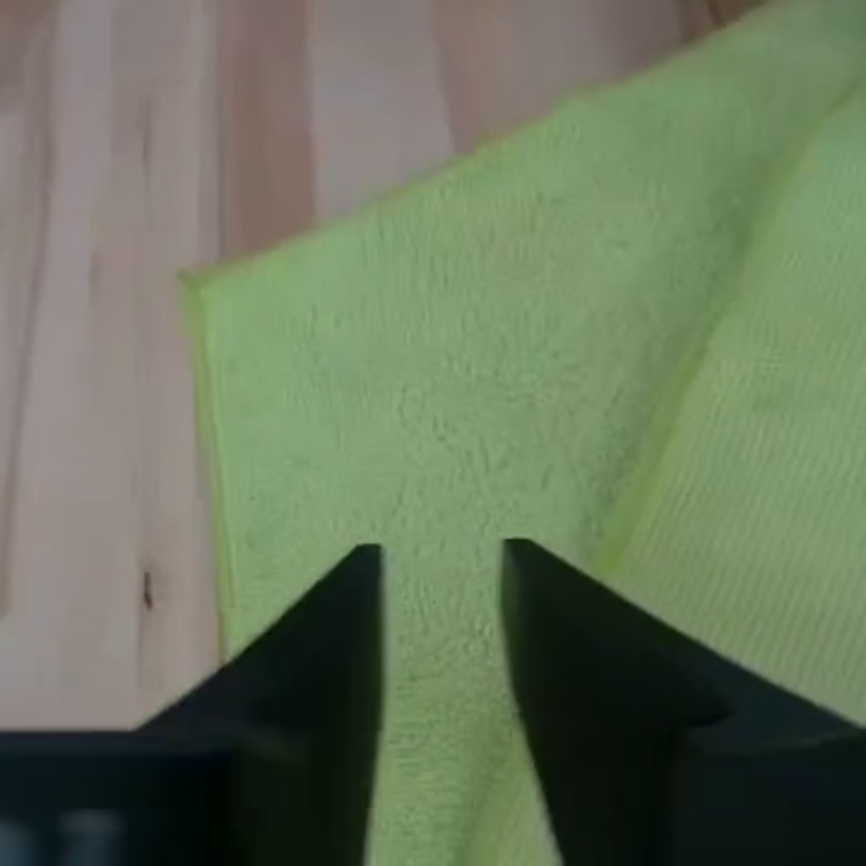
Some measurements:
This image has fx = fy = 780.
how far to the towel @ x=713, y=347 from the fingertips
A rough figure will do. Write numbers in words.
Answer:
ten centimetres
